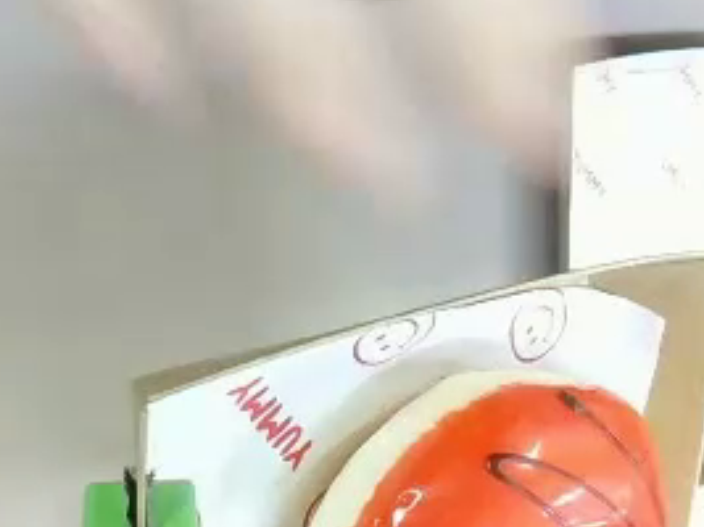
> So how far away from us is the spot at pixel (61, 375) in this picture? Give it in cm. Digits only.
35.5
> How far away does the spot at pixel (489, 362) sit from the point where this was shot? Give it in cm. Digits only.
18.0
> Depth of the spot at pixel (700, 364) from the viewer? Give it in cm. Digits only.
20.5
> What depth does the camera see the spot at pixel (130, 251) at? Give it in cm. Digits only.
34.9
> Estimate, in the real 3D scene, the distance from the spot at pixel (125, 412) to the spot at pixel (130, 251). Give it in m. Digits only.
0.066
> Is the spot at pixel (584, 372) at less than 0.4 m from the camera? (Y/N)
Y
